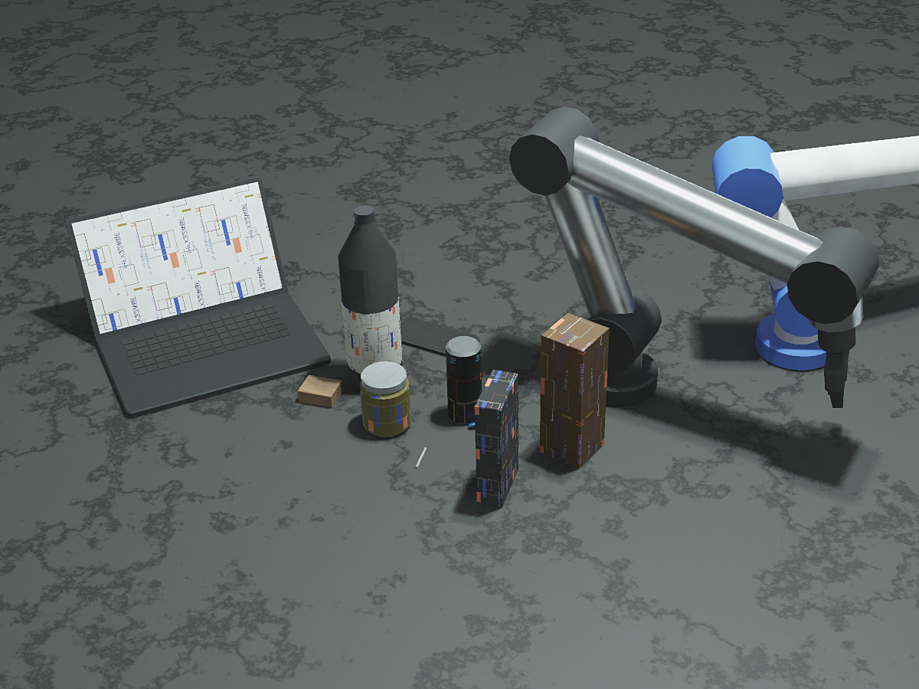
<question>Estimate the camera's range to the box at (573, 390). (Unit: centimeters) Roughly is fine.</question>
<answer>196 cm</answer>
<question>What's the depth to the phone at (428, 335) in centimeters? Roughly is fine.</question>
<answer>231 cm</answer>
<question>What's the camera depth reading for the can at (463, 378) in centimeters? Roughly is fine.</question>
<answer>207 cm</answer>
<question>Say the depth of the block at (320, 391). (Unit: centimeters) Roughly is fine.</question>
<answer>216 cm</answer>
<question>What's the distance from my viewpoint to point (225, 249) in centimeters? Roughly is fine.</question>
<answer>238 cm</answer>
